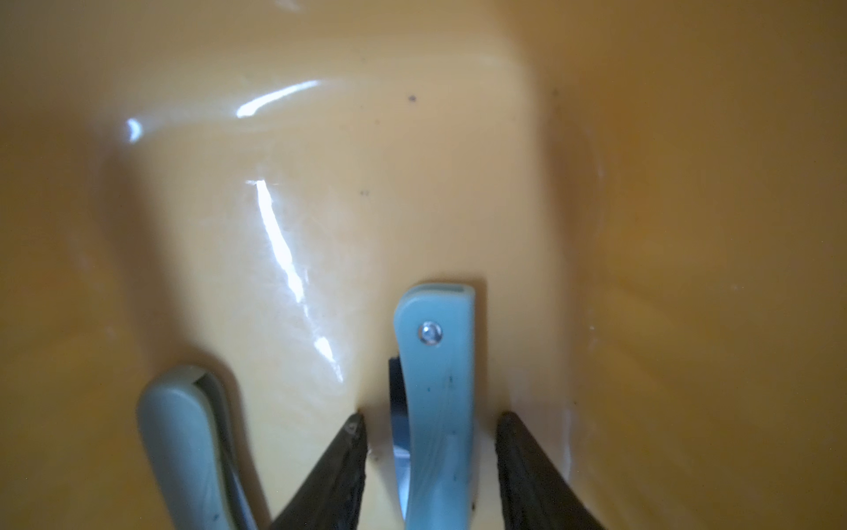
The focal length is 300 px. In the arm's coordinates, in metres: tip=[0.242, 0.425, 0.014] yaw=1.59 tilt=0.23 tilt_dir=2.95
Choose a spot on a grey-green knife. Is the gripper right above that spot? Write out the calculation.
Grey-green knife: at (178, 449)
Where the gripper would land: (427, 432)
Gap right in the picture ≈ -0.074 m
Gap up in the picture ≈ -0.001 m
Picture right, in the arm's axes = (cos(yaw), sin(yaw)) = (cos(1.59), sin(1.59)) = (-0.019, 1.000)
Picture up, in the arm's axes = (-sin(yaw), cos(yaw)) = (-1.000, -0.019)
Move = gap right · picture right + gap up · picture up = -0.074 · (-0.019, 1.000) + (-0.001) · (-1.000, -0.019) = (0.002, -0.074) m
Goal = tip + move = (0.242, 0.425) + (0.002, -0.074) = (0.244, 0.351) m
Distance to move = √(0.002² + (-0.074)²) = 0.074 m
Lined up (within 0.02 m)? 0.074 ≥ 0.02, so no
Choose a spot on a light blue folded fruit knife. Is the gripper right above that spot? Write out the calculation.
Light blue folded fruit knife: at (438, 390)
Where the gripper would land: (427, 432)
Gap right in the picture ≈ 0.002 m
Gap up in the picture ≈ 0.021 m
Picture right, in the arm's axes = (cos(yaw), sin(yaw)) = (cos(1.59), sin(1.59)) = (-0.019, 1.000)
Picture up, in the arm's axes = (-sin(yaw), cos(yaw)) = (-1.000, -0.019)
Move = gap right · picture right + gap up · picture up = 0.002 · (-0.019, 1.000) + 0.021 · (-1.000, -0.019) = (-0.021, 0.002) m
Goal = tip + move = (0.242, 0.425) + (-0.021, 0.002) = (0.221, 0.427) m
Distance to move = √((-0.021)² + 0.002²) = 0.021 m
Lined up (within 0.02 m)? 0.021 ≥ 0.02, so no
